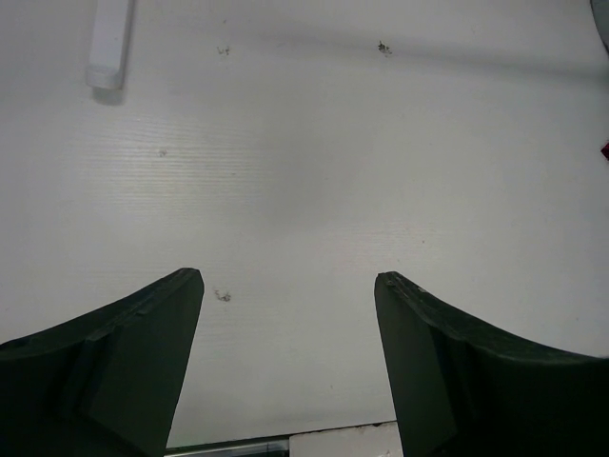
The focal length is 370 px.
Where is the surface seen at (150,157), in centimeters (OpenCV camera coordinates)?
(-15.5, -7.9, 38.2)

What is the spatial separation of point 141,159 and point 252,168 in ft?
0.38

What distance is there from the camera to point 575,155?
0.50 meters

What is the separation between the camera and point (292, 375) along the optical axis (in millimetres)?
383

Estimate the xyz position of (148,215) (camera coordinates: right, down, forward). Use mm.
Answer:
(-153, -19, 374)

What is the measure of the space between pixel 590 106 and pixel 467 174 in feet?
0.78

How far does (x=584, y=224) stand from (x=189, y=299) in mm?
553

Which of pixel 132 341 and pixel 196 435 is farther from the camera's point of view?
pixel 196 435

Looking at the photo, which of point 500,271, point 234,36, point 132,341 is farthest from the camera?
point 500,271

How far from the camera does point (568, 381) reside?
4.5cm

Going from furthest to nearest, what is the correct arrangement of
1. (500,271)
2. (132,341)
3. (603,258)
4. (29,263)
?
(603,258), (500,271), (29,263), (132,341)

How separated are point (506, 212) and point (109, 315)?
488 millimetres

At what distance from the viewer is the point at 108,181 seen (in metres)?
0.37

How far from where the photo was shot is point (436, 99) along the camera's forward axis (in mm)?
467

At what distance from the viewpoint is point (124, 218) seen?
14.52 inches

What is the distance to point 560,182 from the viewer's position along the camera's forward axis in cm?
49.2

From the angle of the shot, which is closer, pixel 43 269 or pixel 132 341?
pixel 132 341

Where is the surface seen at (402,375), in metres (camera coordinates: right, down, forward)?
(0.031, 0.043, 0.112)

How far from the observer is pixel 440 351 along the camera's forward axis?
0.08 m

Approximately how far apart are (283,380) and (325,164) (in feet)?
0.78

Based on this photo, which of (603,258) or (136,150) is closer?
(136,150)

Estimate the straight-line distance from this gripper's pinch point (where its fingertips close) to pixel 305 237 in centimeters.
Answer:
25.7

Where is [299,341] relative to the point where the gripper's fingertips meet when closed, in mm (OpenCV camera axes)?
(4, 95, 240)

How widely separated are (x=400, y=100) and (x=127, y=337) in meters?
0.45

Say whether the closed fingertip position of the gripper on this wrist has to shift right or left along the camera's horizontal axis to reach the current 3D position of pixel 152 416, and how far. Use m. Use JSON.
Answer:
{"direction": "left", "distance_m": 0.035}

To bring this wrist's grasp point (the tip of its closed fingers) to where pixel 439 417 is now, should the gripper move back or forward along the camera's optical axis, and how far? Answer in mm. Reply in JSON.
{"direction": "back", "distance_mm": 66}

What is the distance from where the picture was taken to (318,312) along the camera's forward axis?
1.305 feet
